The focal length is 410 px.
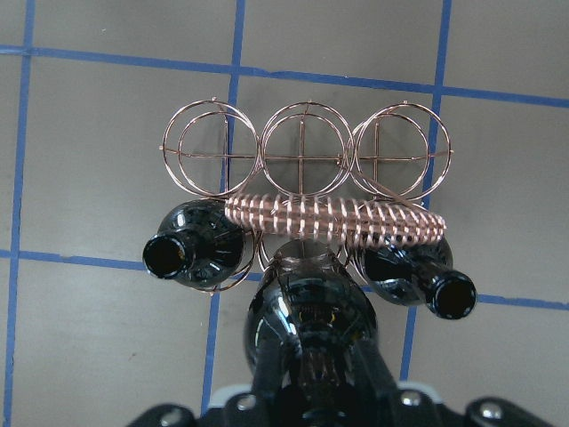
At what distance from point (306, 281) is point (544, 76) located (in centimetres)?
43.6

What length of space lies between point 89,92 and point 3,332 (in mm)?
311

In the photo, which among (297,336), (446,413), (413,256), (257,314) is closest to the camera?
(446,413)

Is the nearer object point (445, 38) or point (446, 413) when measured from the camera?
point (446, 413)

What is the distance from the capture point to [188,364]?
1.653 feet

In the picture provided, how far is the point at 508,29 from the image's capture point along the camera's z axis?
473 millimetres

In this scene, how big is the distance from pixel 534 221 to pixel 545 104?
13.9cm

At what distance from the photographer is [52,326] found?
19.71 inches

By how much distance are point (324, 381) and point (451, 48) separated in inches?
17.60

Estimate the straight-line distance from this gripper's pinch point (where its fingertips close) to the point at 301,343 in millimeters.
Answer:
18

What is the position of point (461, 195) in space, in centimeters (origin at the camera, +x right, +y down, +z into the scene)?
(20.4, -1.9, 48.8)

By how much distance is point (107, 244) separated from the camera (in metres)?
0.493

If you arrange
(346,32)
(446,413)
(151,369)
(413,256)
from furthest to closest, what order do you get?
(151,369)
(346,32)
(413,256)
(446,413)

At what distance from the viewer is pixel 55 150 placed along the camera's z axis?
48.4 cm

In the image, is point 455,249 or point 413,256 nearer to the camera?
point 413,256

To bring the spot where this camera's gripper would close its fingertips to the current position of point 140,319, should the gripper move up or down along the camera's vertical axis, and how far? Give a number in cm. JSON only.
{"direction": "down", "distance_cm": 7.3}

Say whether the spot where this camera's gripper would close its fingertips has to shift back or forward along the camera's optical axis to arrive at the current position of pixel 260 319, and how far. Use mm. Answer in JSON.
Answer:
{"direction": "forward", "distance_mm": 50}

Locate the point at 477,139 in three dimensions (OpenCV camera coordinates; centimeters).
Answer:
(22.1, -8.4, 48.3)

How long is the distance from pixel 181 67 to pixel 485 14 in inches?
14.03

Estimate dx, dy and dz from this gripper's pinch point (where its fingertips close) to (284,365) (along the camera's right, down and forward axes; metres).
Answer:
(-0.013, 0.001, 0.004)

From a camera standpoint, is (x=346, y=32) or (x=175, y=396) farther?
(x=175, y=396)

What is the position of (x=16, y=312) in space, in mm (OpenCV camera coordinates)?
(-334, 124, 499)

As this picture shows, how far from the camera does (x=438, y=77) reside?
1.566ft

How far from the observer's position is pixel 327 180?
1.596 feet

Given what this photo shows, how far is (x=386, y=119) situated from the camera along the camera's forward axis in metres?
0.481

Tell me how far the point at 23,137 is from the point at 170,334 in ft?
0.956

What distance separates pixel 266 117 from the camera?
0.481 m
